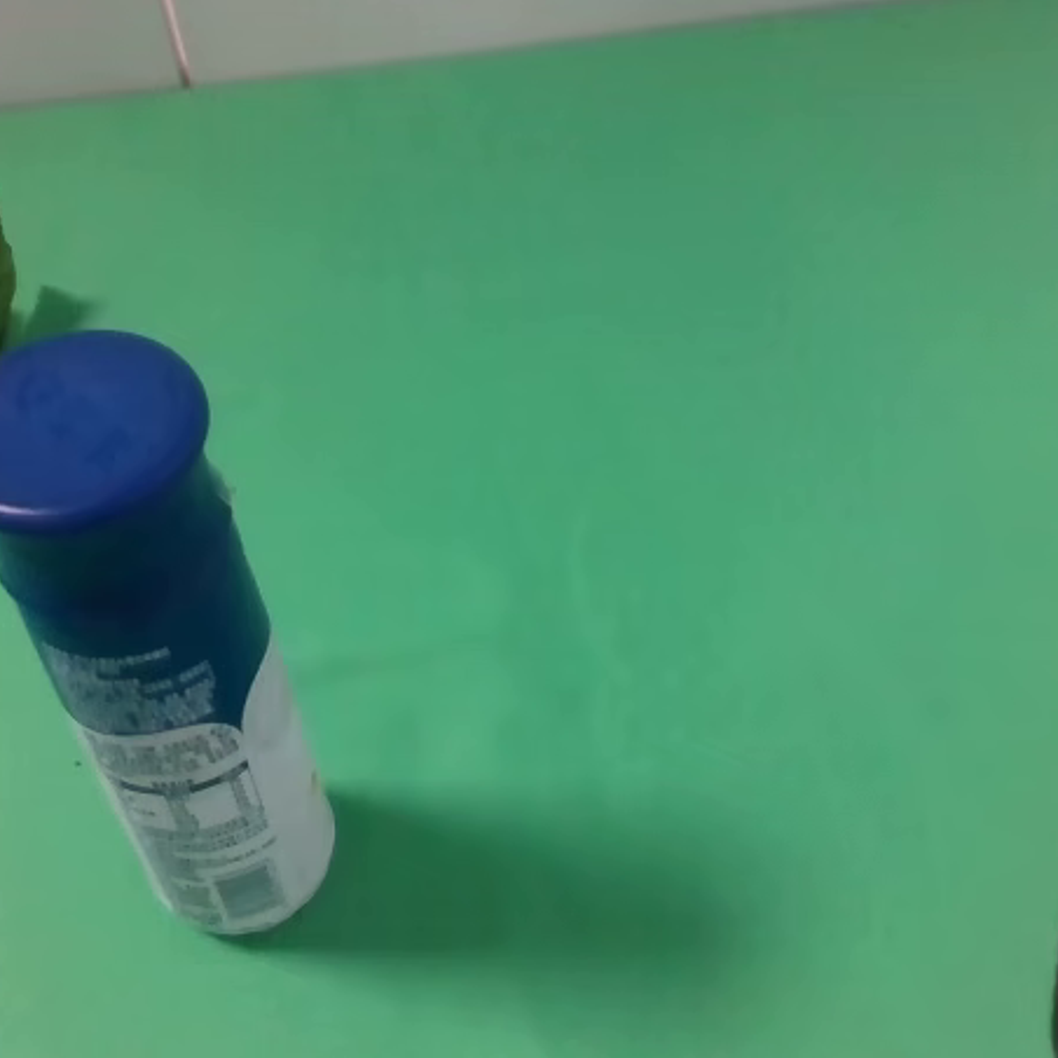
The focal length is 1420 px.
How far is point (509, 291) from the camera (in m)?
0.55
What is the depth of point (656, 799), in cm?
40.8
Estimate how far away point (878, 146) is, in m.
0.59
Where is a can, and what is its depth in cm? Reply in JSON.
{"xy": [69, 445], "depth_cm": 25.9}
